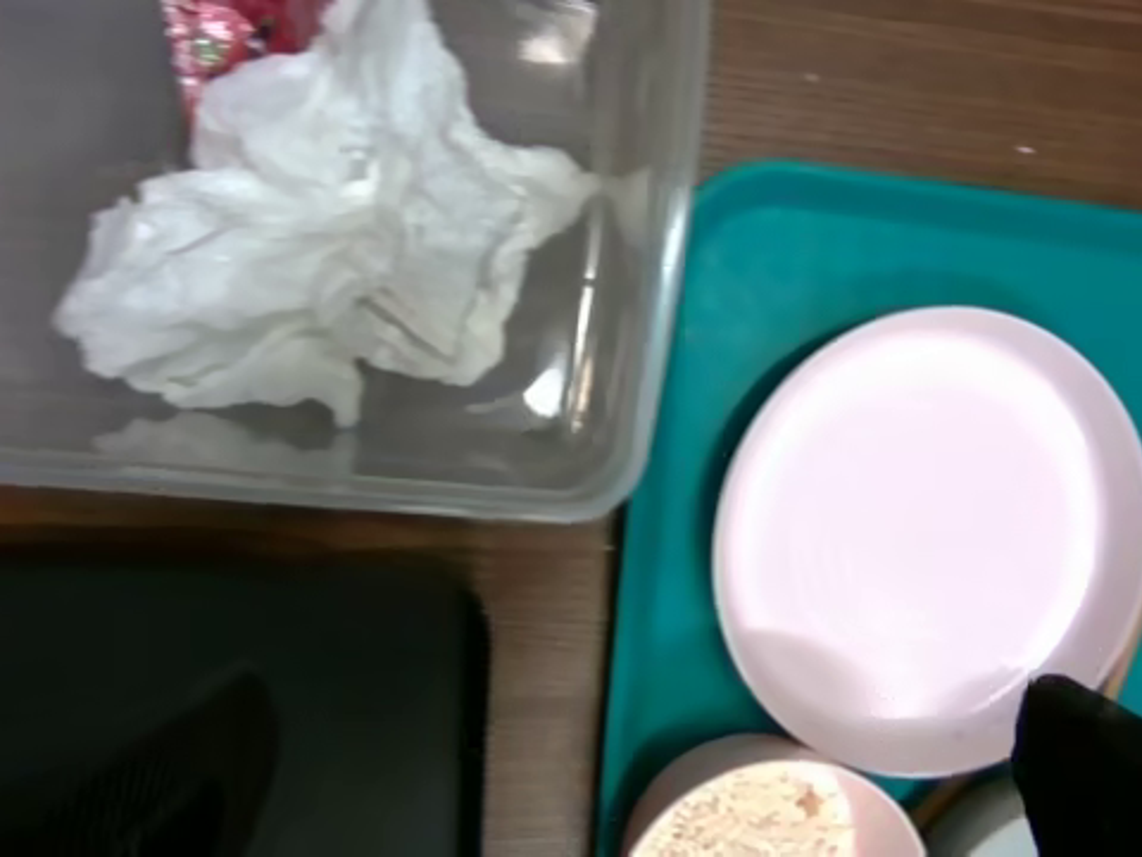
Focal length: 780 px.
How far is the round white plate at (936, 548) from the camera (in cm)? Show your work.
True span: about 19.0 cm
Opposite edges: (751, 686), (1112, 391)
Apparent span = sqrt((1112 - 751)^2 + (686 - 391)^2) = 466 px
Depth = focal length * true span / apparent span = 780 * 19.0 / 466 = 31.8 cm
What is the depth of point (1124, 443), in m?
0.320
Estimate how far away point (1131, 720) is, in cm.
7.8
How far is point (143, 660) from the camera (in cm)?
27.1
